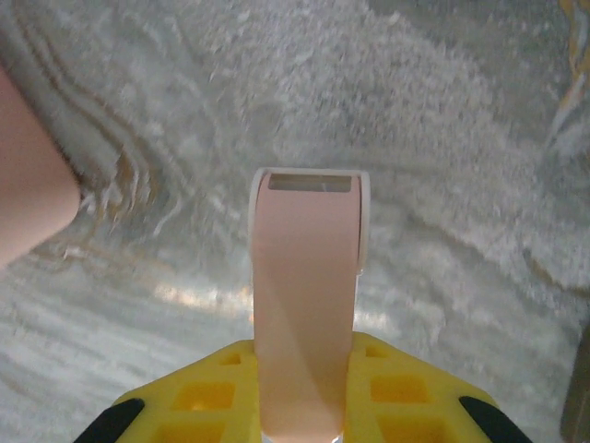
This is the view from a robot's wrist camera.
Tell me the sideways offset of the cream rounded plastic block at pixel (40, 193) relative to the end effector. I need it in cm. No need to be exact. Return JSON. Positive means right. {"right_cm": -9}
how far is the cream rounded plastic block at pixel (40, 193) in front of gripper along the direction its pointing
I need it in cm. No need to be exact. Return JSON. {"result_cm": 5}
